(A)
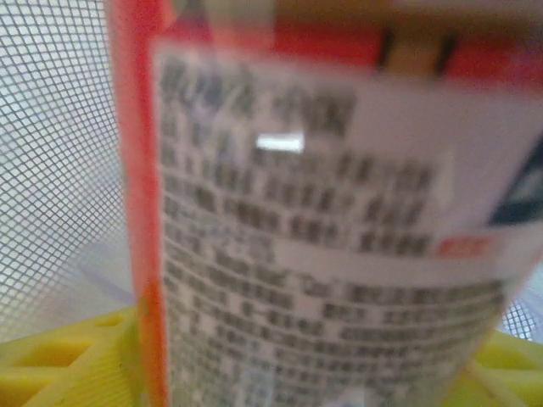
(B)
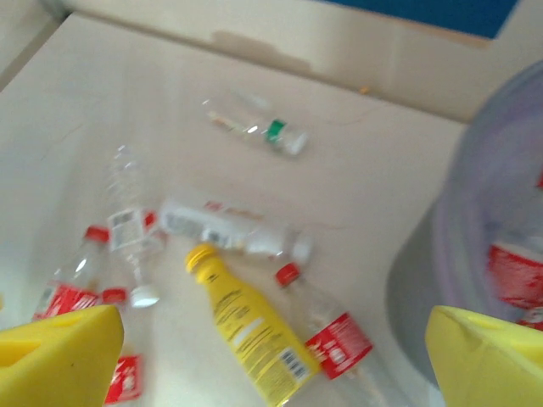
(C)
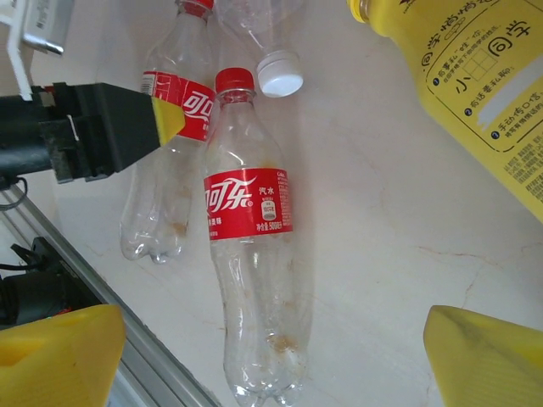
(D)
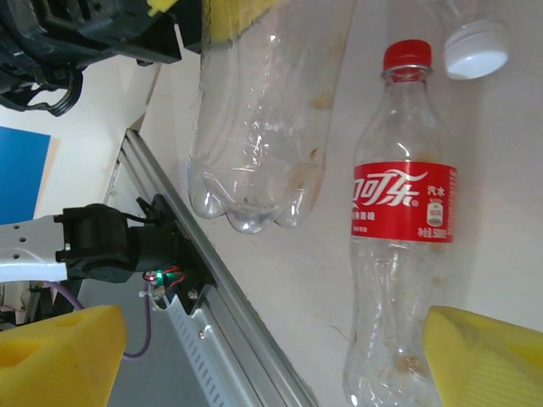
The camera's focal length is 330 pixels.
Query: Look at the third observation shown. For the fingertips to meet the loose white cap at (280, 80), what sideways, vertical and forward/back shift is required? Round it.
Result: Travel 0 inches right, 2 inches up and 7 inches forward.
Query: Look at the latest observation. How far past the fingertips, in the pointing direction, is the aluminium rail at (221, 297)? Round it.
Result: About 9 inches, forward only.
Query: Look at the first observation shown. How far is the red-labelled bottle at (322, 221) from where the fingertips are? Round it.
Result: About 2 inches from the red-labelled bottle at (322, 221).
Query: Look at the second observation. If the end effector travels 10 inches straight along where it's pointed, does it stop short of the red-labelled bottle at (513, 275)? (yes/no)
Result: no
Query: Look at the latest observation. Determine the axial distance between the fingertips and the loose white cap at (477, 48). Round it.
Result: I'd say 5 inches.
